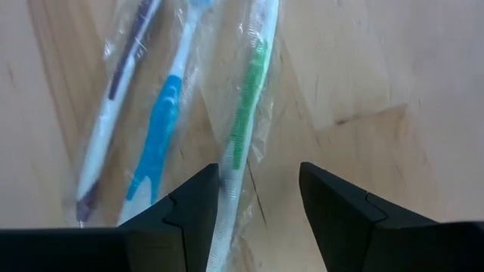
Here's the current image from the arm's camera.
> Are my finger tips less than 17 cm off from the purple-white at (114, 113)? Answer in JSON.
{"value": true}
